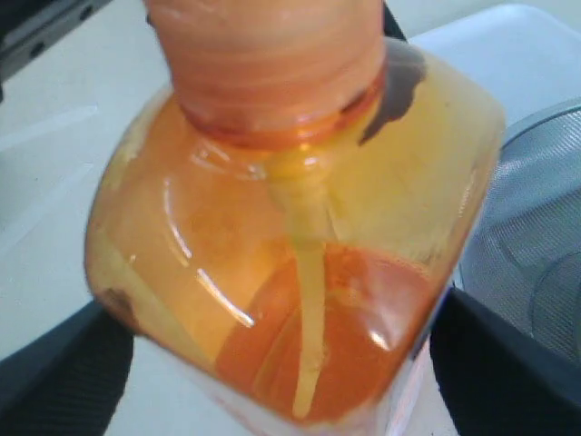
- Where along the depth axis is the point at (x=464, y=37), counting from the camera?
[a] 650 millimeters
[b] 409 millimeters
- b
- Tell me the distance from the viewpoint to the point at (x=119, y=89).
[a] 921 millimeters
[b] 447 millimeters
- b
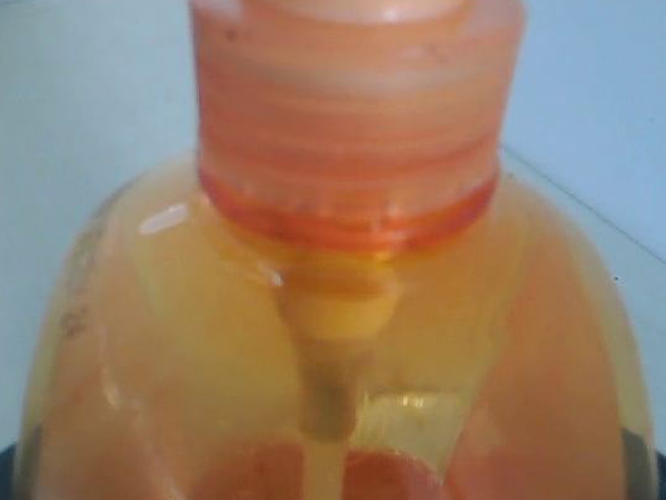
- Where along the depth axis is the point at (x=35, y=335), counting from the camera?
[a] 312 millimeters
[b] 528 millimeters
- a
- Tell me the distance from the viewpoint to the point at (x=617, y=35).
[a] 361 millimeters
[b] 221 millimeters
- a
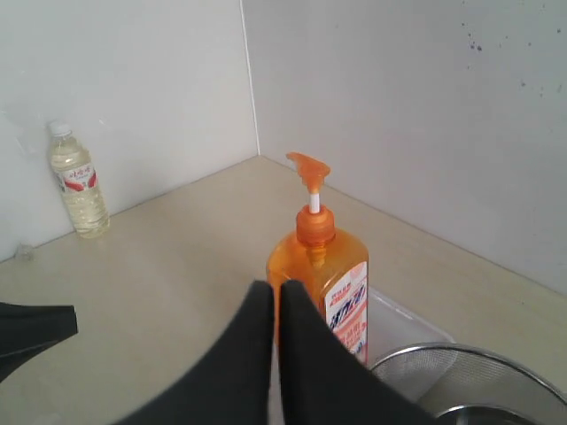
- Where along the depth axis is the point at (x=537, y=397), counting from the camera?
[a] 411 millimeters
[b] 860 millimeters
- a
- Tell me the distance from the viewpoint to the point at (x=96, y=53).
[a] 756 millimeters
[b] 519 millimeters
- a
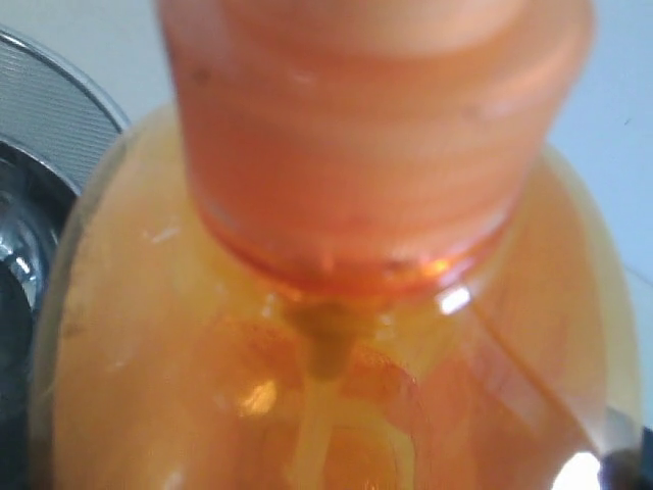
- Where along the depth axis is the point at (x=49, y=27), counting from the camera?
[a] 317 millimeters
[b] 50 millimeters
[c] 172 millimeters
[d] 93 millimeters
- a
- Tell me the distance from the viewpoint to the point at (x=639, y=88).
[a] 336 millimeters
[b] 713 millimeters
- a
